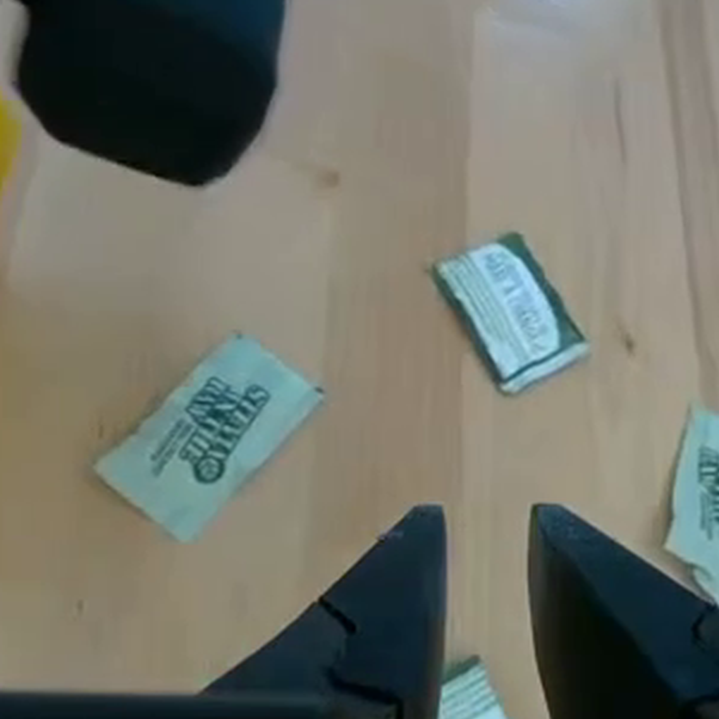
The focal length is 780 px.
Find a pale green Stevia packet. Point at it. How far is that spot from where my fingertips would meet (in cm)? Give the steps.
Where the fingertips would meet: pixel (463, 539), depth ≈ 11.0 cm
Pale green Stevia packet: pixel (531, 345), depth ≈ 26.5 cm
Forward = object depth - fingertip depth = 26.5 - 11.0 = 15.5 cm
Right of the fingertips ≈ 3.8 cm
Down from the fingertips ≈ -3.9 cm
Straight-line distance = √(forward² + right² + down²) = √(15.5² + 3.8² + (-3.9)²) = 16.4 cm
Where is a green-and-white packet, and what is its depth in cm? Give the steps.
Position in the image: (244, 400)
Edge pixels: (140, 507), (278, 358)
Span in the image = √((278 - 140)² + (507 - 358)²) = 203 px
Real span ≈ 5.9 cm
Depth = focal length × real span / span in the image = 780 × 5.9 / 203 = 22.7 cm
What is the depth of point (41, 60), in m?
0.116
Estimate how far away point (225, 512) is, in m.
0.215
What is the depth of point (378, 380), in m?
0.244
